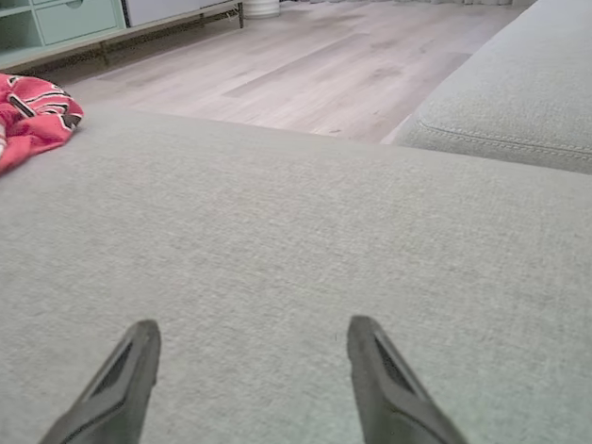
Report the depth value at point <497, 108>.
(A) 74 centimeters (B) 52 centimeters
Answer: (B)
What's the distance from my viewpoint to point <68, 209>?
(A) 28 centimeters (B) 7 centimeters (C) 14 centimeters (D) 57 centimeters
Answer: (A)
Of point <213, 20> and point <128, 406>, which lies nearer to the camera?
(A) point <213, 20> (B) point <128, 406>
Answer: (B)
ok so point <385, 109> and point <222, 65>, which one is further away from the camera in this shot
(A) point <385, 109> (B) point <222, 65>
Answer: (B)
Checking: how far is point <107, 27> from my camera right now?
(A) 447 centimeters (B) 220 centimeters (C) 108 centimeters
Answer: (B)
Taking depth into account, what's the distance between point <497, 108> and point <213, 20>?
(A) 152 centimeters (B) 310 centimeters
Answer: (B)
